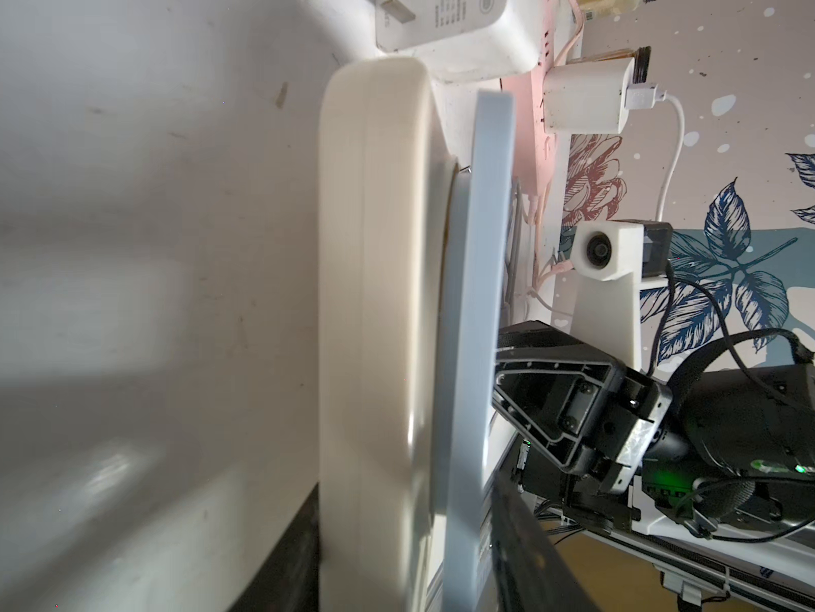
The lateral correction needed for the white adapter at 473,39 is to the right.
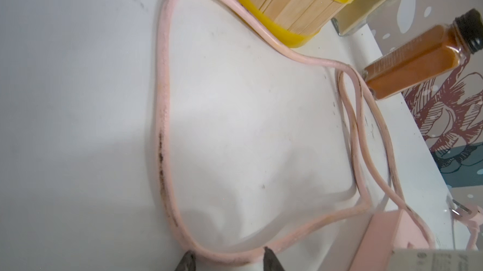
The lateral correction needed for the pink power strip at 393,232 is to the right.
